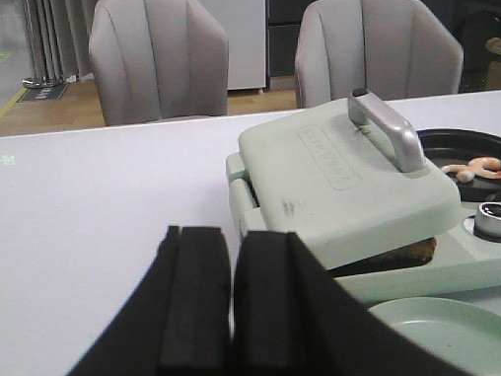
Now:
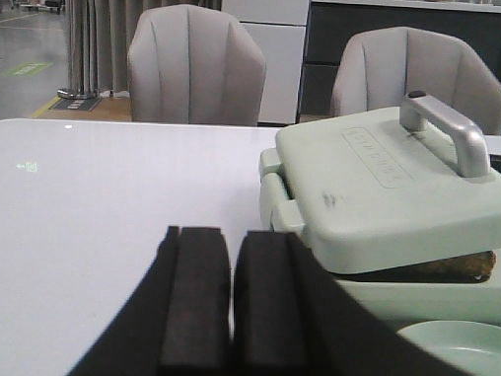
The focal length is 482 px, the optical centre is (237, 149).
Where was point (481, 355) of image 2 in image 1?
[431, 325]
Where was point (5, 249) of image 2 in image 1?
[1, 282]
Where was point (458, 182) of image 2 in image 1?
[398, 178]
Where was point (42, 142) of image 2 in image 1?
[18, 162]
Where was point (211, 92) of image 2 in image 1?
[178, 73]
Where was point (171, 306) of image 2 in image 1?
on the gripper
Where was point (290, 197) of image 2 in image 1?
[256, 204]
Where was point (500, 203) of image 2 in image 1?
[434, 197]
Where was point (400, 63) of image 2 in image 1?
[357, 27]
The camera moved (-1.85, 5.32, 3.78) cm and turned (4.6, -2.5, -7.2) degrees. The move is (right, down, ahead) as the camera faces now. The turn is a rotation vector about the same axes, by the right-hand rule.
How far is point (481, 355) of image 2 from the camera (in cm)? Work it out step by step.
In image 1: (431, 325)
Lens distortion: small
With the camera's turn undone = (431, 325) rotated by (-4.6, 2.5, 7.2) degrees = (436, 400)
Parallax in x = 436 - 481 = -45 px
Pixels from centre = 436 - 237 = 199 px
Depth = (focal length × move right - pixels from centre × move ahead) / parallax = (482 × (-1.85) - 199 × 3.78) / (-45) = (-891.7 - 752.22) / (-45) = -1643.92 / (-45) = 36.5 cm
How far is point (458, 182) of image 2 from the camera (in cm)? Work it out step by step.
In image 1: (398, 178)
Lens distortion: small
With the camera's turn undone = (398, 178) rotated by (-4.6, 2.5, 7.2) degrees = (416, 240)
Parallax in y = 240 - 182 = 58 px
Pixels from centre = 240 - 149 = 91 px
Depth = (focal length × move down - pixels from centre × move ahead) / parallax = (482 × 5.32 - 91 × 3.78) / 58 = (2564.24 - 343.98) / 58 = 2220.26 / 58 = 38.3 cm
